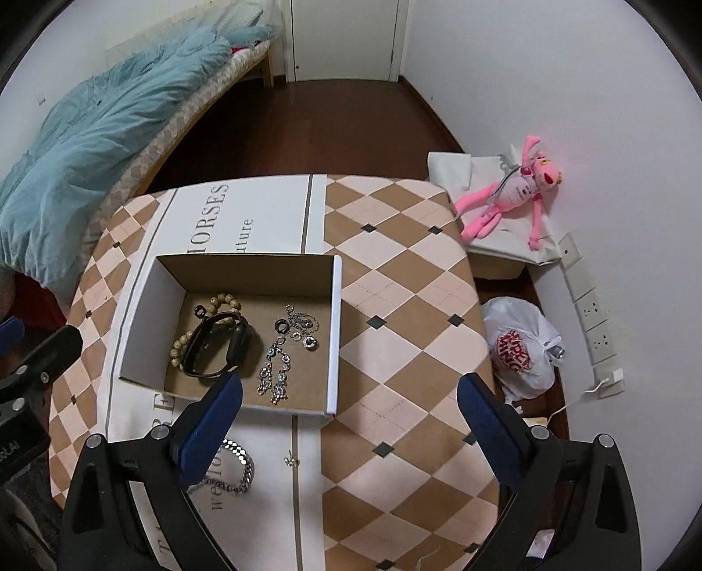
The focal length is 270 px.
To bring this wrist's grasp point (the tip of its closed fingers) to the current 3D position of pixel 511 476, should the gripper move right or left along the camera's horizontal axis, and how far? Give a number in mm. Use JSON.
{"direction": "right", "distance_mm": 47}

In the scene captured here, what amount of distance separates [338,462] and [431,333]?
5.90 inches

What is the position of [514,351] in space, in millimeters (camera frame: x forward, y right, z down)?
(520, 373, 117)

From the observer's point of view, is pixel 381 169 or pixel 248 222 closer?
pixel 248 222

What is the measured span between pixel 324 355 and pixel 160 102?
75.2cm

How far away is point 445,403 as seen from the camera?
22.4cm

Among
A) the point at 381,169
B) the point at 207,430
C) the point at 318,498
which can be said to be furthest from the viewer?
the point at 381,169

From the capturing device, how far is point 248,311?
258 millimetres

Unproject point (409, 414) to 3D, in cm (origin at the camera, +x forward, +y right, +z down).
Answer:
(22.0, 5.3, 10.2)

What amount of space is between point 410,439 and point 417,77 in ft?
6.91

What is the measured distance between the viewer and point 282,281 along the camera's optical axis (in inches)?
9.54

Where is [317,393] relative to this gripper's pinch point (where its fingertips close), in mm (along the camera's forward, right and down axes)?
(97, -28, 46)

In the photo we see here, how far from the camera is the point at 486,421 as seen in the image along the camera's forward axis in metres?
0.08

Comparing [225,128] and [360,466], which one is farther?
[225,128]

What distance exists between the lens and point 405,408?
0.730ft

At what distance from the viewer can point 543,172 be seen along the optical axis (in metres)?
0.51

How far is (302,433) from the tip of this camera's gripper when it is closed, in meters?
0.12

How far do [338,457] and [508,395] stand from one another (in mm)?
629

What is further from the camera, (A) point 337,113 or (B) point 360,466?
(A) point 337,113

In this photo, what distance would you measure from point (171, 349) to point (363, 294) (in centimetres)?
20.2

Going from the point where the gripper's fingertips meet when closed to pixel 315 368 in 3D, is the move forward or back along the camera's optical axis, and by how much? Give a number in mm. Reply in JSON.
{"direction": "forward", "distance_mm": 107}

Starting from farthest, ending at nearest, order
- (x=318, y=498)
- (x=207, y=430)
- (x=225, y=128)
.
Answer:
(x=225, y=128) > (x=318, y=498) > (x=207, y=430)

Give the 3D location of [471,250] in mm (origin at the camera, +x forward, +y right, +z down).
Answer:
(641, 316, -124)

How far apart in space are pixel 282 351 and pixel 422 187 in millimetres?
293

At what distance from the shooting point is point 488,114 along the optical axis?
2.582 ft

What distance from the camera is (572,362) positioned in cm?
54.0

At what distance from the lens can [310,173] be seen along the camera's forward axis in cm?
103.9
